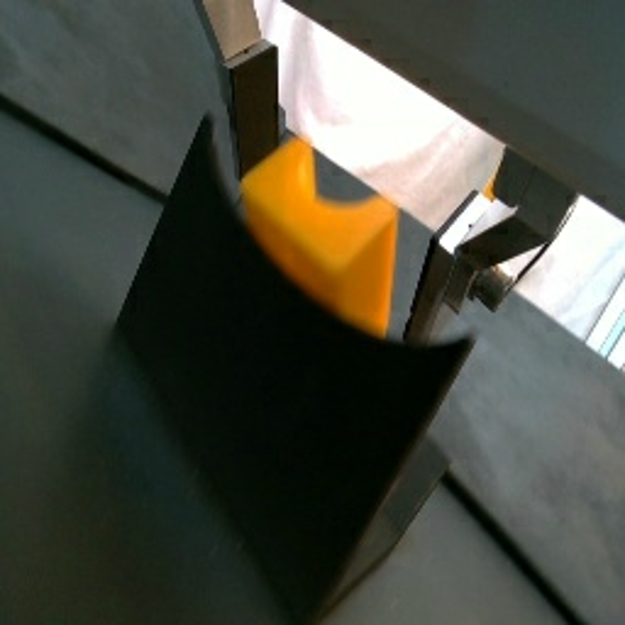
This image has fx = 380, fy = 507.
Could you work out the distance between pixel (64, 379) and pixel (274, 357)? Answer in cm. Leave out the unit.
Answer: 6.4
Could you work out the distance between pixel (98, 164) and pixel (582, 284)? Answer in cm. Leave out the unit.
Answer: 54.2
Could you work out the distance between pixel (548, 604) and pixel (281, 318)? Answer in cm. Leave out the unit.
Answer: 25.4
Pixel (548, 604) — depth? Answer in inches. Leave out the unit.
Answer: 9.8
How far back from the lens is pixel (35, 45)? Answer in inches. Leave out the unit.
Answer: 11.5
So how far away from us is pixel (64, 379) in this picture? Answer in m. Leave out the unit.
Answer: 0.116
